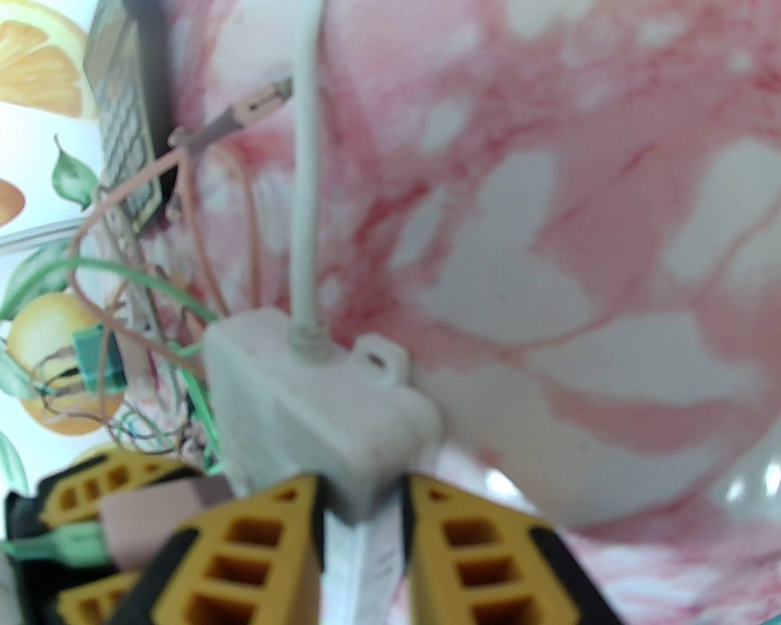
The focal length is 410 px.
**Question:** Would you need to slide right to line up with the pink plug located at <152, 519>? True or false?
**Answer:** False

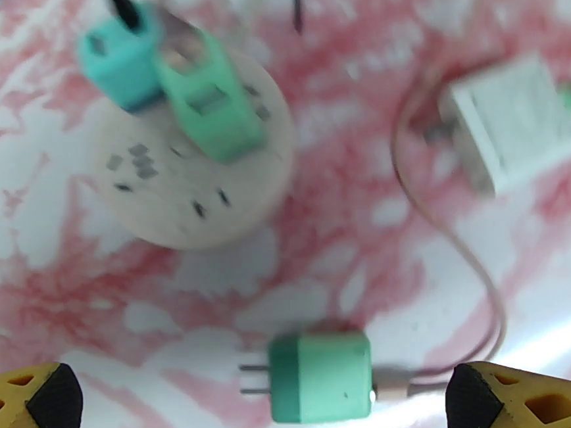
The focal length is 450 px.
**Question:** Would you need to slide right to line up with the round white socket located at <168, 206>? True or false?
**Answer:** False

